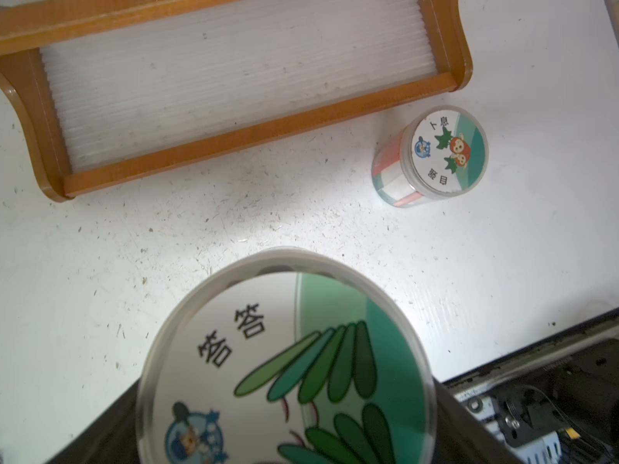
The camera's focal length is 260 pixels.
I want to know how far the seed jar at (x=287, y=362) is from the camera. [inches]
2.7 in

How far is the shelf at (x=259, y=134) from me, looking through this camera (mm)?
292 mm

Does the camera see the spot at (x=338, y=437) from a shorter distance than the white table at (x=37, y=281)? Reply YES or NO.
YES

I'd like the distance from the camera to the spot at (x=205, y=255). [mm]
297 mm

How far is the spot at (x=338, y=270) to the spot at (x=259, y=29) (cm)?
35.0 cm

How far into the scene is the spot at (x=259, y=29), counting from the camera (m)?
0.316 m

